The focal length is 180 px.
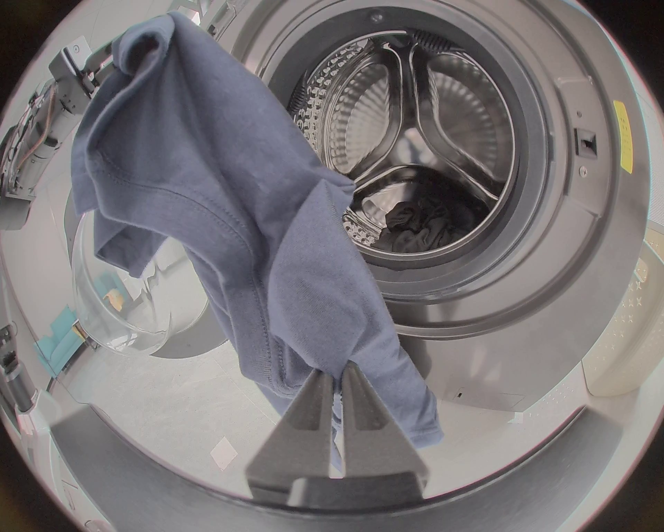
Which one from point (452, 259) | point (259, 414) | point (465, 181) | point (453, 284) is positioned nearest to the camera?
point (453, 284)

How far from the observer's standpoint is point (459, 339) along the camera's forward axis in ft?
0.625

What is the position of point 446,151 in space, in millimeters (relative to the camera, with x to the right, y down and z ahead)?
(233, -235, 293)

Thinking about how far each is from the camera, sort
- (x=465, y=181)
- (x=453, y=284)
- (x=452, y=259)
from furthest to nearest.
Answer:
(x=465, y=181), (x=452, y=259), (x=453, y=284)

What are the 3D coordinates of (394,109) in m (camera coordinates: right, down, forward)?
(0.132, -0.335, 0.301)

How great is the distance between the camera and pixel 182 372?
55.7 cm

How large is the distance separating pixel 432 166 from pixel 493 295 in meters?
0.309

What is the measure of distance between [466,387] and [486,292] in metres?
0.221

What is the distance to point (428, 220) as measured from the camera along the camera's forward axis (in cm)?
34.0

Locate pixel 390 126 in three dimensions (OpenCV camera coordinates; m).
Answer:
(0.126, -0.304, 0.324)

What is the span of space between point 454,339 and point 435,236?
0.184 meters

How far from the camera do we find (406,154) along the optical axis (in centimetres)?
34.0

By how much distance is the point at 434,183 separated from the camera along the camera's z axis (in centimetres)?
34.9

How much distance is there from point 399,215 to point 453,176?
0.508ft

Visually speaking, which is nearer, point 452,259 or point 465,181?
point 452,259

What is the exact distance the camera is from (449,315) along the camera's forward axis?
0.615 ft

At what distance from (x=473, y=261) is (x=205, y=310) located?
0.397 metres

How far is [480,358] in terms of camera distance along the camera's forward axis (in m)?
0.185

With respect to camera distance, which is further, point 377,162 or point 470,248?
point 377,162

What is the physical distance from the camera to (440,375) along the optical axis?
0.827ft

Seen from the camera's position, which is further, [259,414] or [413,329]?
[259,414]

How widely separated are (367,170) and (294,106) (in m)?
0.274

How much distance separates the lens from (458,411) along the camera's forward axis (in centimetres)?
26.1
